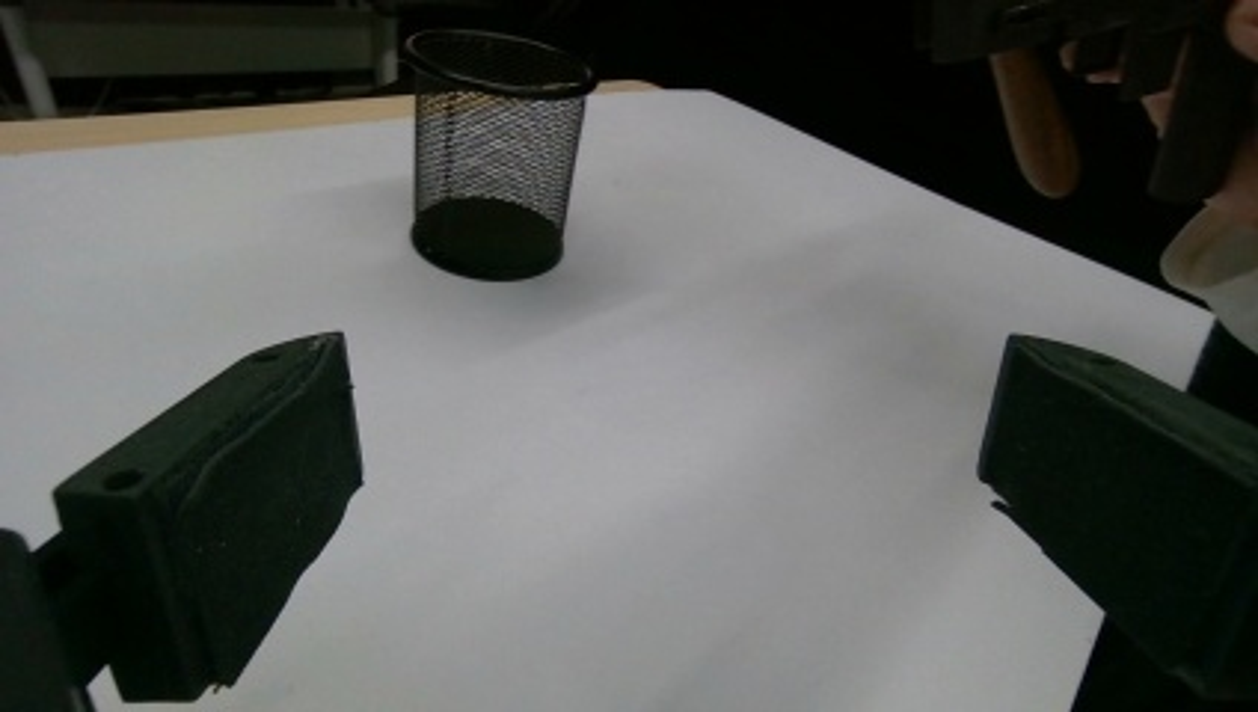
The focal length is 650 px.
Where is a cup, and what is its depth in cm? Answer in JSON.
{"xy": [496, 158], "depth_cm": 29.3}
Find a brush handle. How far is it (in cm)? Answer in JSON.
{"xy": [1033, 126], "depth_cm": 25.6}
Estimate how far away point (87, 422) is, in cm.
21.7
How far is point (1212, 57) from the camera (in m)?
0.243
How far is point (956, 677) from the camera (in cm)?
20.8
